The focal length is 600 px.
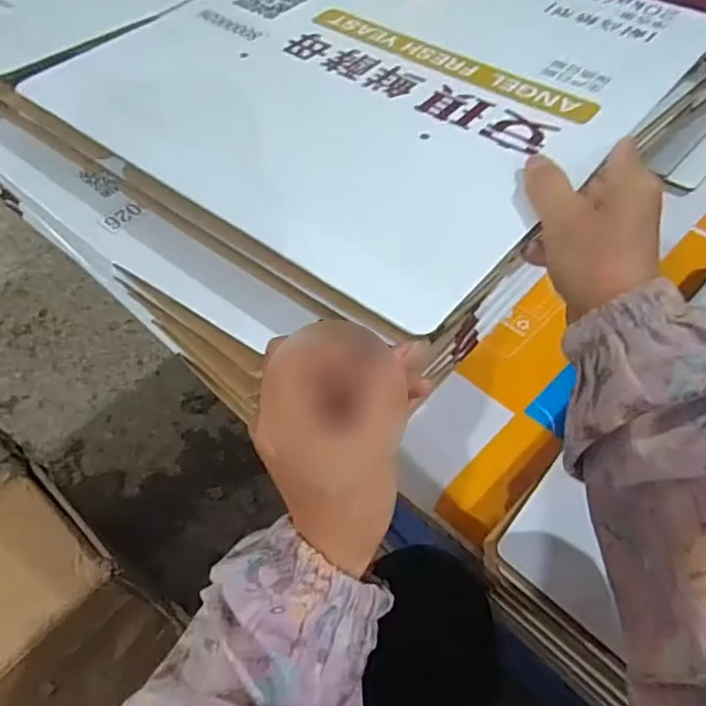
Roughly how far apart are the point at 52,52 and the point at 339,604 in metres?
0.426

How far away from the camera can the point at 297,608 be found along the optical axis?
282 millimetres

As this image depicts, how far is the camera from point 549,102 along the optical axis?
0.383m

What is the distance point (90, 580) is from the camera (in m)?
0.488

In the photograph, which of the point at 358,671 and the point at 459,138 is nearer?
the point at 358,671

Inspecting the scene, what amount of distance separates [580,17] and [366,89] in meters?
0.189

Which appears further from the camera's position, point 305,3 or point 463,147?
point 305,3

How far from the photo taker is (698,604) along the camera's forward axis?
0.227m

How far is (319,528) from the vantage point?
0.293 metres

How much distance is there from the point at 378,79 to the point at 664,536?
32.6 centimetres

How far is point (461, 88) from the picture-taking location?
0.397 meters

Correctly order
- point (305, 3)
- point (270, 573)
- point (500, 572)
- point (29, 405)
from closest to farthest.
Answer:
1. point (270, 573)
2. point (500, 572)
3. point (305, 3)
4. point (29, 405)

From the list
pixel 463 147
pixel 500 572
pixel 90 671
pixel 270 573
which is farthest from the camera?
pixel 90 671

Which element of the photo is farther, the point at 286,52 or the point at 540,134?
the point at 286,52

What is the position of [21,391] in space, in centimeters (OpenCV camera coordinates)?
(-60.9, 7.2, 111.0)

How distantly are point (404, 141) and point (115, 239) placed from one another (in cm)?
18.6

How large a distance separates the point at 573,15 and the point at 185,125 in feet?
1.003

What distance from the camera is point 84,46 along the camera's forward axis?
1.451ft

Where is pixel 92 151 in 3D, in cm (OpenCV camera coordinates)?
(-16.6, -12.8, 38.3)

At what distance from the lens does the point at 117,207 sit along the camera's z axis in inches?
15.07

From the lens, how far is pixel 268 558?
0.297 metres

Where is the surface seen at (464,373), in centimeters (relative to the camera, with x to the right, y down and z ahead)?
(11.8, 2.1, 63.4)

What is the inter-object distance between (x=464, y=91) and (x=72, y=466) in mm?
896
